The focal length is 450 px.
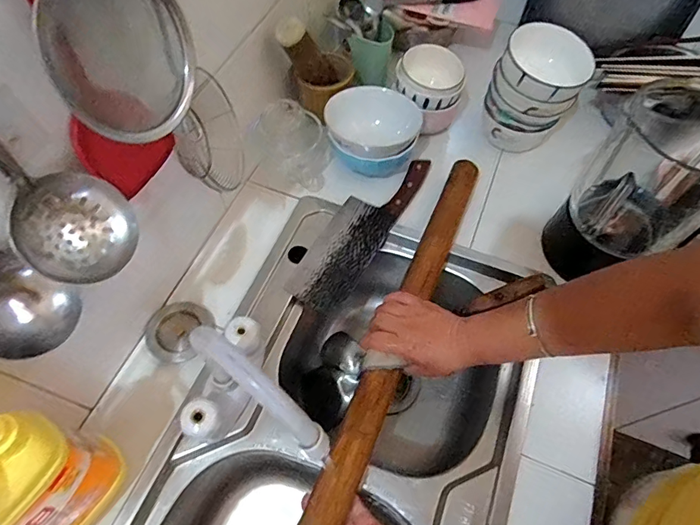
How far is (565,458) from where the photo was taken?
1.728 ft

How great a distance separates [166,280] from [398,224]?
1.146 ft

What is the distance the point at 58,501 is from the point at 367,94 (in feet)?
2.09

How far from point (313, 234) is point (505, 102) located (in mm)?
348

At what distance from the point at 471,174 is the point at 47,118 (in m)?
0.53

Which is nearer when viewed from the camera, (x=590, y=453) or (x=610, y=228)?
(x=590, y=453)

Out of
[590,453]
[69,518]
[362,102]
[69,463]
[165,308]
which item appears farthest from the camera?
[362,102]

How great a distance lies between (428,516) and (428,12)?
81.2cm

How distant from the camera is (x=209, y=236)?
69.0 cm

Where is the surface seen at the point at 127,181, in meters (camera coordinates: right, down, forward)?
(-0.208, -0.076, 0.419)

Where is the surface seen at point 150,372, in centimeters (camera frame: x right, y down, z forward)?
(-25.8, 14.3, 57.9)

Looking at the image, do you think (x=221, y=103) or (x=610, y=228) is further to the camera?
(x=610, y=228)

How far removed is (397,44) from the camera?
850mm

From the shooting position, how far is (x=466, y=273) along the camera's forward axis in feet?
2.17

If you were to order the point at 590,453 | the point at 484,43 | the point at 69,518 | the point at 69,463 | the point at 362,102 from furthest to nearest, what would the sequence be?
the point at 484,43
the point at 362,102
the point at 590,453
the point at 69,518
the point at 69,463

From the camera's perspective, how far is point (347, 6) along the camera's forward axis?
0.74 meters

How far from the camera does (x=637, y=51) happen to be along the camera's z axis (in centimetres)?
75.5

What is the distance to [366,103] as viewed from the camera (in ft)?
2.30

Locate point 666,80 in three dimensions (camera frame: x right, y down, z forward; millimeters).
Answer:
(513, -295, 727)

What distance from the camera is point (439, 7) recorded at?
82.9 cm

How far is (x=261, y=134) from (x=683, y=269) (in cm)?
54.0

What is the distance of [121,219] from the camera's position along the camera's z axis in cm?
41.3
